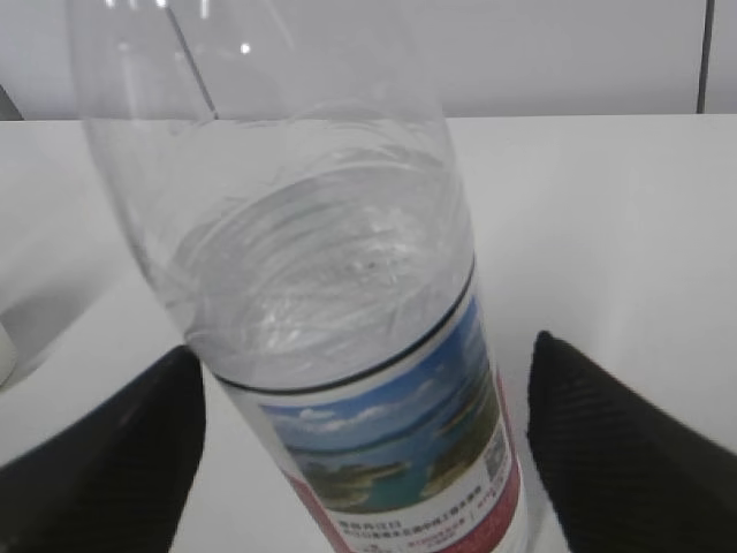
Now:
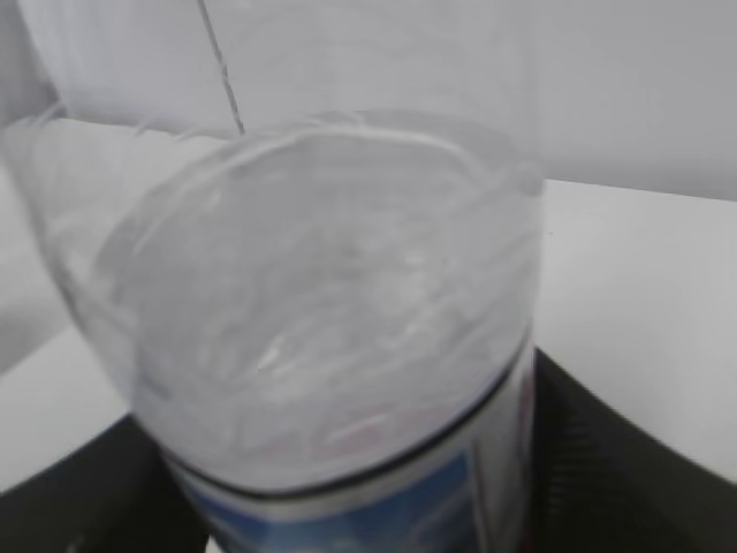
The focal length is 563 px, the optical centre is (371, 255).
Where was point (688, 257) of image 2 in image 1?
[603, 170]
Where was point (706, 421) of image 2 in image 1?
[620, 278]
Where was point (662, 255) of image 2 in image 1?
[584, 171]
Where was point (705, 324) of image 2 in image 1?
[617, 215]
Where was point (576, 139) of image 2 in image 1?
[510, 89]
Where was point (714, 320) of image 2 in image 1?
[623, 212]
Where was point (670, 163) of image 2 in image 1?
[586, 99]
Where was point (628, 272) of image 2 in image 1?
[560, 187]
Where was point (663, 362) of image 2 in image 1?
[589, 245]
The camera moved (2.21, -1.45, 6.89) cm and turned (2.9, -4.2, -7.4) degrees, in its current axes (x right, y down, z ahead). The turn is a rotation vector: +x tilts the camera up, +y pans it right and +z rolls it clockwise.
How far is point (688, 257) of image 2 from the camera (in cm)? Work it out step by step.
Same point in image 1: (603, 170)
Lens distortion: small
Without the rotation = (603, 170) rotated by (-2.9, 4.2, 7.4) degrees = (659, 231)
Shift in x = 659 - 688 = -29 px
Pixels from centre = 659 - 371 = 288 px
Depth = (focal length * move right - pixels from centre * move ahead) / shift = (563 * 2.21 - 288 * 6.89) / (-29) = (1244.23 - 1984.32) / (-29) = -740.09 / (-29) = 25.5 cm
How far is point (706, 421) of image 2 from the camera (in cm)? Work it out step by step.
Same point in image 1: (620, 278)
Lens distortion: small
Without the rotation = (620, 278) rotated by (-2.9, 4.2, 7.4) degrees = (665, 344)
Shift in y = 344 - 421 = -77 px
Pixels from centre = 344 - 255 = 89 px
Depth = (focal length * move down - pixels from centre * move ahead) / shift = (563 * (-1.45) - 89 * 6.89) / (-77) = (-816.35 - 613.21) / (-77) = -1429.56 / (-77) = 18.6 cm
